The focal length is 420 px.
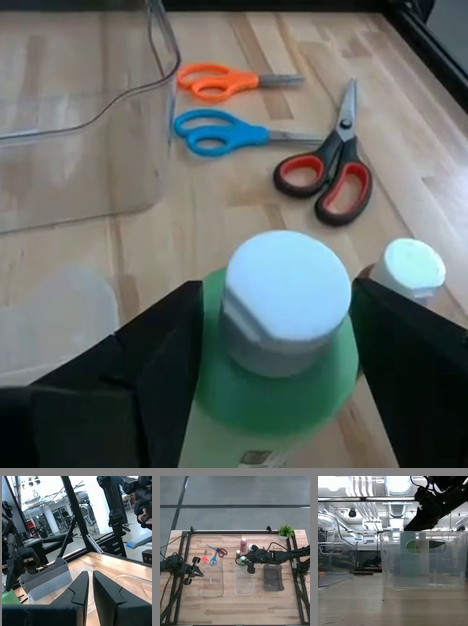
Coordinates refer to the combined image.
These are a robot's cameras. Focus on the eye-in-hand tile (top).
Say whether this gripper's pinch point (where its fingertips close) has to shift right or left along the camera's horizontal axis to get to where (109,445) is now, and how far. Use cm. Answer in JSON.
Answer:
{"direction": "left", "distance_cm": 2.8}

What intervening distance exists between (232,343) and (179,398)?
1.9 centimetres

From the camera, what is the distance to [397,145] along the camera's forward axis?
1.243ft

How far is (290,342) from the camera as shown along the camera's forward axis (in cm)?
8.5

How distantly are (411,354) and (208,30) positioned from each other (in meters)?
0.47

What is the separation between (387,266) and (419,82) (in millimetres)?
353

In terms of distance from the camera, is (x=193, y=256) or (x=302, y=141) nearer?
(x=193, y=256)

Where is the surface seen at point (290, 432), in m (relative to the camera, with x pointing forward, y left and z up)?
(0.099, -0.013, -0.047)

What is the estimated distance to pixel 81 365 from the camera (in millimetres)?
65

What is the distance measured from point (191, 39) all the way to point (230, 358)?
1.403ft

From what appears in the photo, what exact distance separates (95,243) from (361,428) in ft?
0.65

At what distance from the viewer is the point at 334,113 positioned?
39.8cm

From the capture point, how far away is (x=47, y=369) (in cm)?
23.2

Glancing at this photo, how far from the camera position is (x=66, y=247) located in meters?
0.28

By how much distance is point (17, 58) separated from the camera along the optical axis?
0.40 meters

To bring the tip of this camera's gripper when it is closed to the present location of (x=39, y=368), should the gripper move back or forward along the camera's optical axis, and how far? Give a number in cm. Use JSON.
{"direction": "forward", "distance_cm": 12.3}

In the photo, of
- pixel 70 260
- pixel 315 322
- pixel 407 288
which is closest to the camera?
pixel 315 322

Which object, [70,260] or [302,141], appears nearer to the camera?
[70,260]

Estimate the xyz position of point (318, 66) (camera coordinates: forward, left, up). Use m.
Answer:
(0.446, -0.090, 0.177)

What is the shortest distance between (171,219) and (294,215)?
0.294 feet

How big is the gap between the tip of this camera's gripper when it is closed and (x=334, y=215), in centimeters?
21.1

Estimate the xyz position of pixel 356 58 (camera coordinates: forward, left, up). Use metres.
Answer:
(0.465, -0.137, 0.196)

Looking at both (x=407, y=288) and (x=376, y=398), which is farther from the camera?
(x=407, y=288)

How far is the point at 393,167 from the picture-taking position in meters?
0.36

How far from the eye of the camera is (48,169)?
24.6 centimetres

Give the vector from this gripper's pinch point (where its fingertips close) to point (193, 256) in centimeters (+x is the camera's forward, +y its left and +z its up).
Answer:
(17.7, 4.1, 0.3)

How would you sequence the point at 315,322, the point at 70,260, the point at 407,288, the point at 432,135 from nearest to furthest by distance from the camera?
1. the point at 315,322
2. the point at 407,288
3. the point at 70,260
4. the point at 432,135
